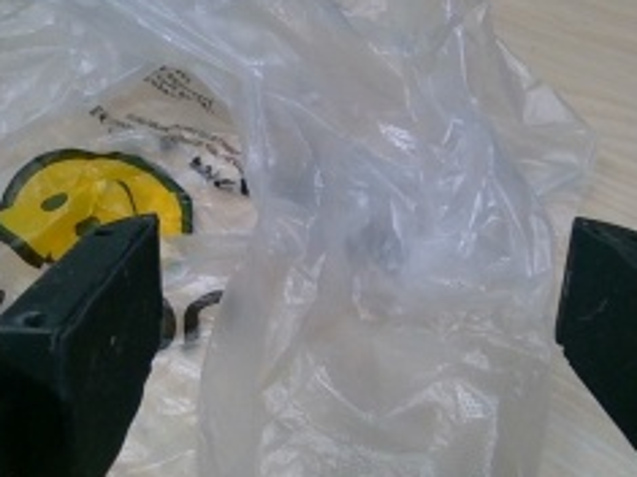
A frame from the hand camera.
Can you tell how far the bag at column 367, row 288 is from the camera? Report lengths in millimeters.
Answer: About 208 millimeters
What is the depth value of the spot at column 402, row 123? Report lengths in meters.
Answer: About 0.232 meters
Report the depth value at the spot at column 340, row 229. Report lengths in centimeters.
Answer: About 20.8 centimeters
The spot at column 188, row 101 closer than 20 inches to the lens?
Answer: Yes
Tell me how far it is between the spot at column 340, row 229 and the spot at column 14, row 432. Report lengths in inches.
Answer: About 5.9 inches
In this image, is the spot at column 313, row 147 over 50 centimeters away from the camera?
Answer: No
